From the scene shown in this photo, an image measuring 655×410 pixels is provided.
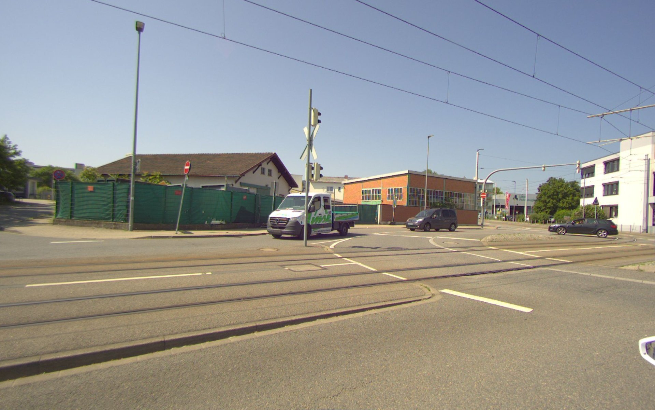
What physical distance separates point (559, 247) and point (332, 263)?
11.5 m

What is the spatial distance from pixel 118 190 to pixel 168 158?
2693 cm

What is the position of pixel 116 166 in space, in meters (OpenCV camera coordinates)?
(-25.34, -4.66, 39.86)

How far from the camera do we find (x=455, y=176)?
1660 inches

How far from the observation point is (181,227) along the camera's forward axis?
57.0ft

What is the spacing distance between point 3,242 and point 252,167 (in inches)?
1050

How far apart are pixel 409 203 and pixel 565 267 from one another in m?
26.5

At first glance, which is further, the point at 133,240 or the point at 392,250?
the point at 133,240

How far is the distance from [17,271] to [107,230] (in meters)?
9.72

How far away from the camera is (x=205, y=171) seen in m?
34.3

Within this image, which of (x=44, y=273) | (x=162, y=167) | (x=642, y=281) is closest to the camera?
(x=44, y=273)

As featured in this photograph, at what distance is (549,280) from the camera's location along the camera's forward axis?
286 inches

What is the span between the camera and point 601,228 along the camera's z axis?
2665 cm

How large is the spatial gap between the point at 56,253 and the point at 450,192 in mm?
42869

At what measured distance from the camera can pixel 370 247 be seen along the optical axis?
480 inches

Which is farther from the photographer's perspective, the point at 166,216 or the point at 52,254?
the point at 166,216

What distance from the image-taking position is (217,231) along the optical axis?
16.3 meters

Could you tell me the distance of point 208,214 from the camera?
18276mm

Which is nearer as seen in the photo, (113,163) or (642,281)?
(642,281)

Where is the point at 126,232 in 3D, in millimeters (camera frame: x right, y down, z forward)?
(-8992, 1065, 14798)

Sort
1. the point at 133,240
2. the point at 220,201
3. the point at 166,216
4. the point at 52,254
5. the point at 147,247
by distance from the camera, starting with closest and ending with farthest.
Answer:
the point at 52,254 → the point at 147,247 → the point at 133,240 → the point at 166,216 → the point at 220,201

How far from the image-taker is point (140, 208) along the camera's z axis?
16.5 meters

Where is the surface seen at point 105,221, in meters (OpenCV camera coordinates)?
(-10.94, 0.68, 16.37)
